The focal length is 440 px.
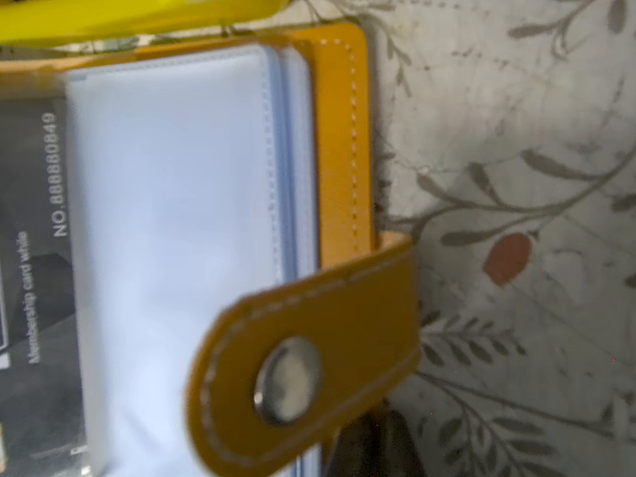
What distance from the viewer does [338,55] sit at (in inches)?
3.46

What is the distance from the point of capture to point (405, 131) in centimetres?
8.8

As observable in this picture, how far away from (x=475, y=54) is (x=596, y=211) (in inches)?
1.42

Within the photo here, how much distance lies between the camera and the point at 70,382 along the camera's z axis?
0.121 meters

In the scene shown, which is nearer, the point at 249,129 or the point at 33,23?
the point at 33,23

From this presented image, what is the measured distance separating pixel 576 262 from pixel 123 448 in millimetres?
110

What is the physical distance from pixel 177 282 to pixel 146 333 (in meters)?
0.015

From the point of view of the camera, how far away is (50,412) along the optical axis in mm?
121

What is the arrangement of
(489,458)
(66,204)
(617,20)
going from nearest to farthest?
1. (617,20)
2. (489,458)
3. (66,204)

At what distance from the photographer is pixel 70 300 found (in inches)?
4.64

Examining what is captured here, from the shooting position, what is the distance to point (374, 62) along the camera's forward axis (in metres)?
0.088

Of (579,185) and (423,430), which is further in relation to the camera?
(423,430)

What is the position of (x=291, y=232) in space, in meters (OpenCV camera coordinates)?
(-0.005, -0.002, 0.094)

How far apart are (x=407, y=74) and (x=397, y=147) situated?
0.046 ft

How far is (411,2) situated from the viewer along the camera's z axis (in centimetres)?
8.3

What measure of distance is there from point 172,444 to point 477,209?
0.085 metres

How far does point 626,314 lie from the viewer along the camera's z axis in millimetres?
77

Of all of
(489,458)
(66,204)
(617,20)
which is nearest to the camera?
(617,20)

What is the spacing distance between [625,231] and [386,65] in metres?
0.055

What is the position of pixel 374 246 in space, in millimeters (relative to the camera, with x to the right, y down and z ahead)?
(12, 1, 93)

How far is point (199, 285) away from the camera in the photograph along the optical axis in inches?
4.08

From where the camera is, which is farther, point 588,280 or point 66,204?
point 66,204

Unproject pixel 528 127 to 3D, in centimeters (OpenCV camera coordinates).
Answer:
(4.0, -2.0, 7.8)
